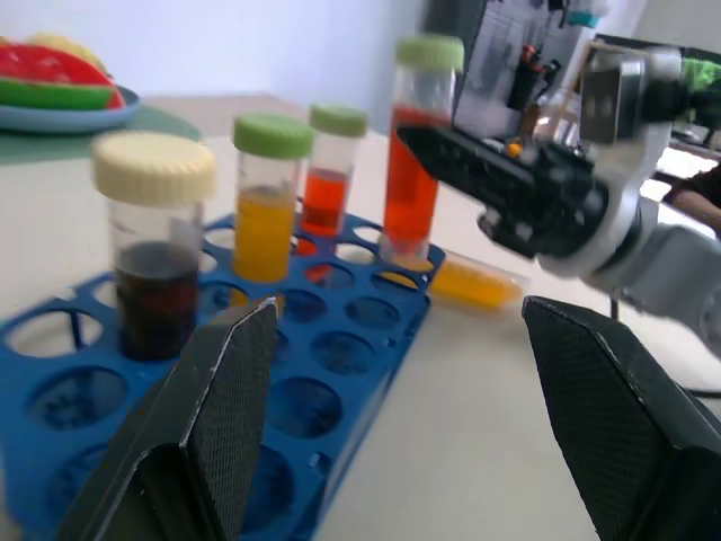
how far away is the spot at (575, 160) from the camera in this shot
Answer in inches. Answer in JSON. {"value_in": 9.2}
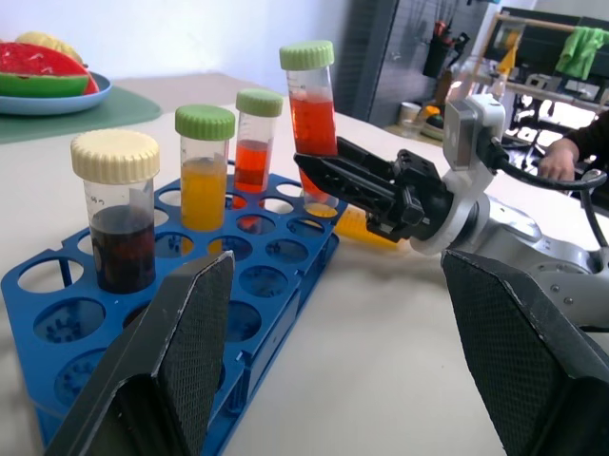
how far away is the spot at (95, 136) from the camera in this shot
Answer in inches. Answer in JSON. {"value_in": 6.4}
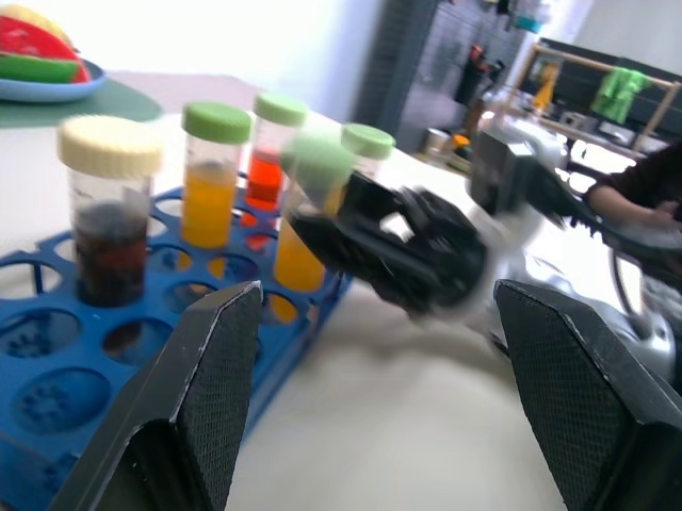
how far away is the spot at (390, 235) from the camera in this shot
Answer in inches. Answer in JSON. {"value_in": 7.9}
